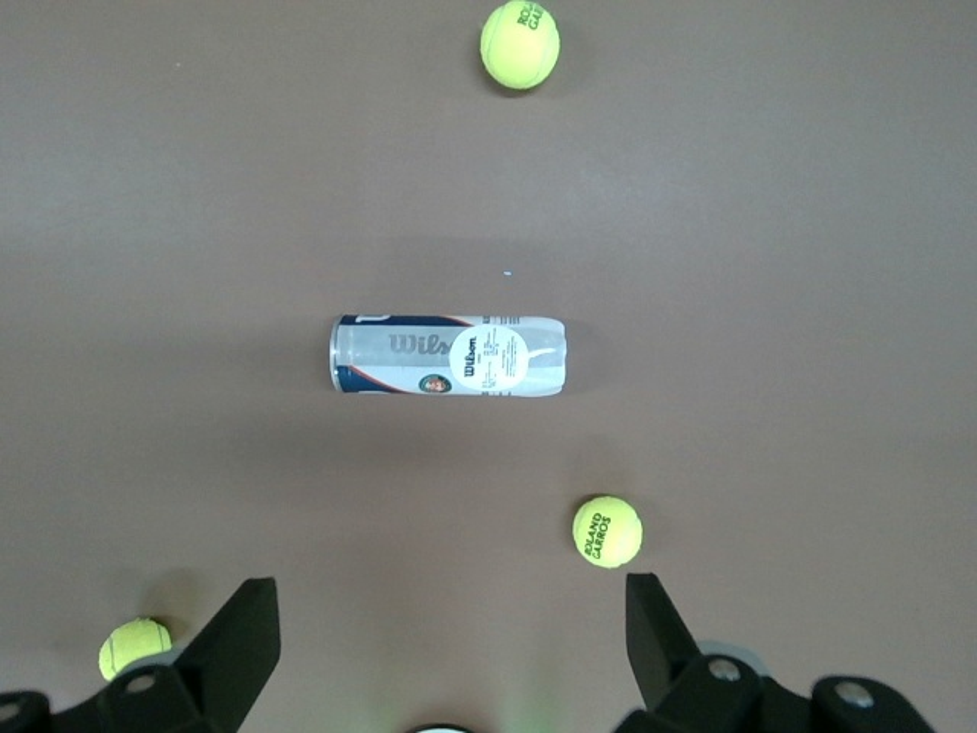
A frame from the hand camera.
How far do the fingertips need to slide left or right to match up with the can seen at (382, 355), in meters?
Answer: left 0.083 meters
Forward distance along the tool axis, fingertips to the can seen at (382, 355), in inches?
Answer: 14.6 inches
